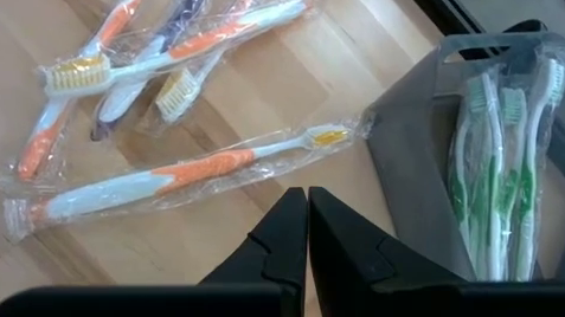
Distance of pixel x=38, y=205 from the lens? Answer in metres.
0.180m from the camera.

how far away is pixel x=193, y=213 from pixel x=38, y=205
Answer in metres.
It comes to 0.074m.

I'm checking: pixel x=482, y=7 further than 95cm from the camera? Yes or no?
yes

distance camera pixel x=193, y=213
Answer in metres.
Roughly 0.211m from the viewpoint.

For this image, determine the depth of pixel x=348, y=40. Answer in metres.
0.290m or so.

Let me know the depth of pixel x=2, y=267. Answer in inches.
Approximately 6.8in.

